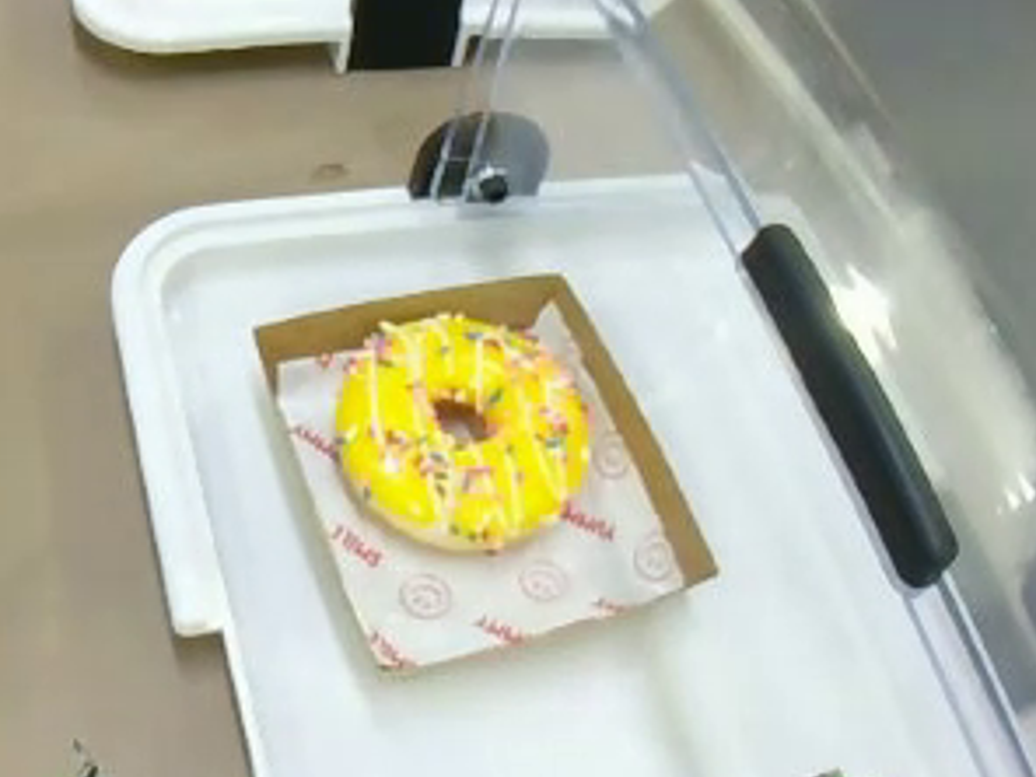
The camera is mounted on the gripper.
From this photo, how wide is the yellow donut (inches)? -> 3.6
In this picture, how far from the camera is the yellow donut (inches)? -> 17.3
